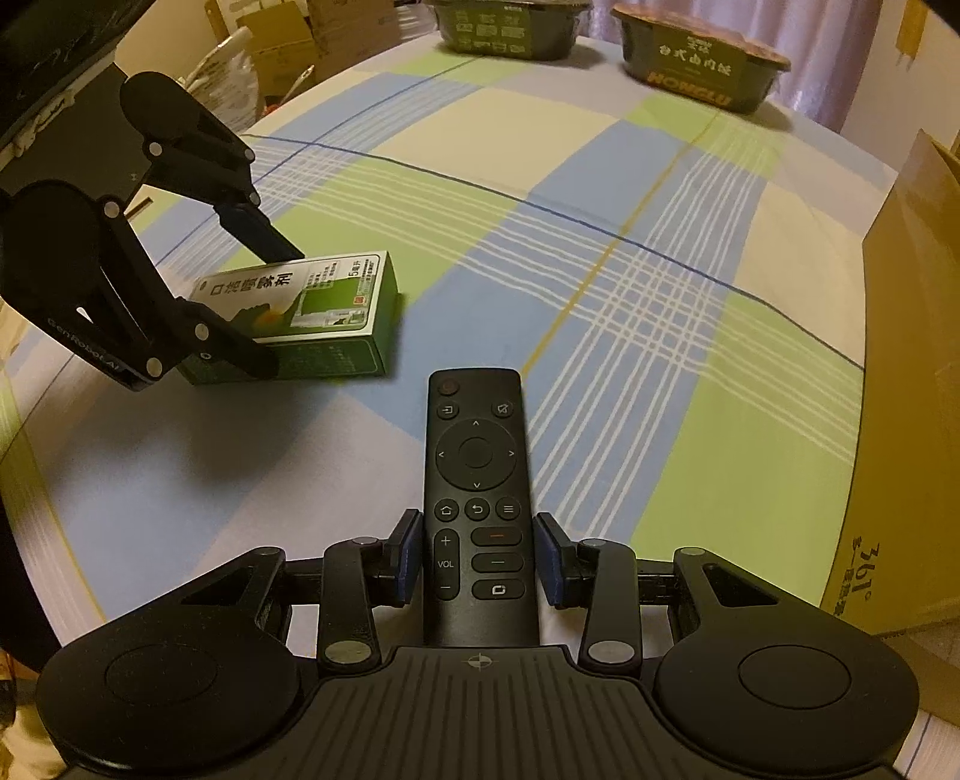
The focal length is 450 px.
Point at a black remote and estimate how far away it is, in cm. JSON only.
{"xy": [478, 561], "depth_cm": 12.7}
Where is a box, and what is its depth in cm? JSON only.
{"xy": [321, 312], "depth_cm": 18.6}
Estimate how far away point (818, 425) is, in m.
0.180
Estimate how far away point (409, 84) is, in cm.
38.0
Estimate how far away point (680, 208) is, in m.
0.260
